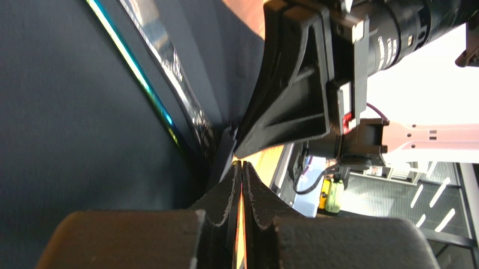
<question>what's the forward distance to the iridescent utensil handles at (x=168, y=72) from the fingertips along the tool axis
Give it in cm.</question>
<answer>2.9 cm</answer>
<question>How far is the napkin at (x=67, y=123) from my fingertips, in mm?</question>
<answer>91 mm</answer>
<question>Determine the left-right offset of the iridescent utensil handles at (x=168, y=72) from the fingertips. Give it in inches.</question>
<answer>left 1.5 in</answer>
